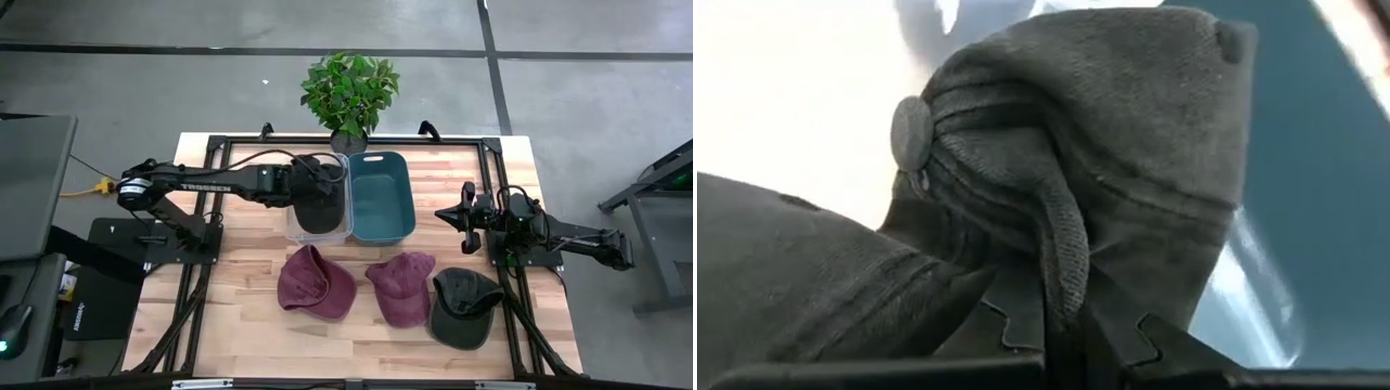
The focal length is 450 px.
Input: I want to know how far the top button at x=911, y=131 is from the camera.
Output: 103 millimeters
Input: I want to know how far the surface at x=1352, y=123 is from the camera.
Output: 274 millimeters
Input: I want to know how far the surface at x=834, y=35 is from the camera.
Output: 298 millimeters
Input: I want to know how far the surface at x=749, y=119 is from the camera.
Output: 265 millimeters
